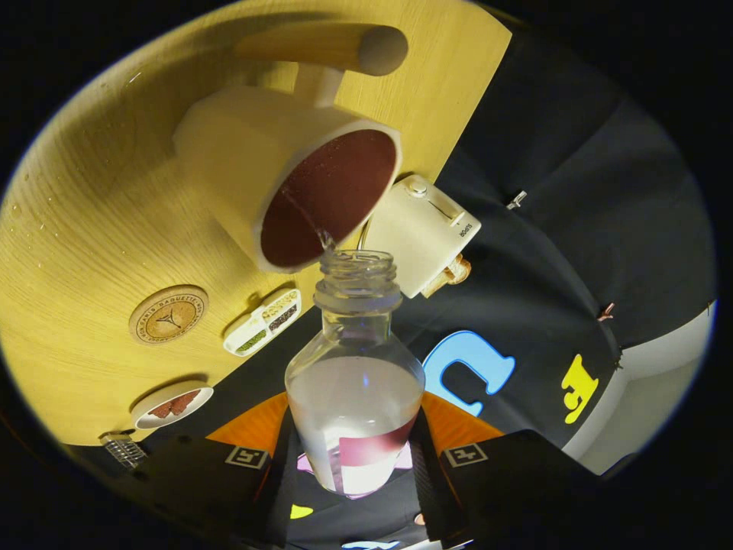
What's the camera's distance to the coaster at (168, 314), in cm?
Around 18.4cm.
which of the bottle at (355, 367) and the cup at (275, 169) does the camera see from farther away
The bottle is the more distant one.
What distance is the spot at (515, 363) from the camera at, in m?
That's 0.673m.
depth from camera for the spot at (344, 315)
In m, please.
The depth is 0.090m.
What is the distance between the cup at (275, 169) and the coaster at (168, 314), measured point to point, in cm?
22.1cm
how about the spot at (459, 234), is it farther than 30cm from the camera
yes
